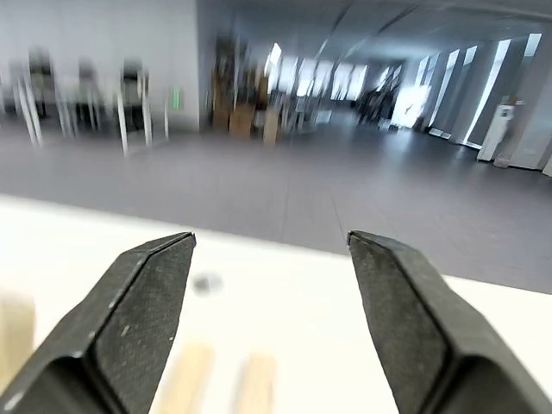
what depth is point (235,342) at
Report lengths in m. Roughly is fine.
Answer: The camera is 0.34 meters from point (235,342).
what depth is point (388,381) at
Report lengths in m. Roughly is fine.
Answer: The camera is 0.07 meters from point (388,381).
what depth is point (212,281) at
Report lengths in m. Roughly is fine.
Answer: The camera is 0.43 meters from point (212,281).
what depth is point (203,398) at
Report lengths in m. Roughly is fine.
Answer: The camera is 0.28 meters from point (203,398).
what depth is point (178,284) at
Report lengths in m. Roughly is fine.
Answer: The camera is 0.09 meters from point (178,284).
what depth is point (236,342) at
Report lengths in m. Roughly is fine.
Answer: The camera is 0.34 meters from point (236,342).
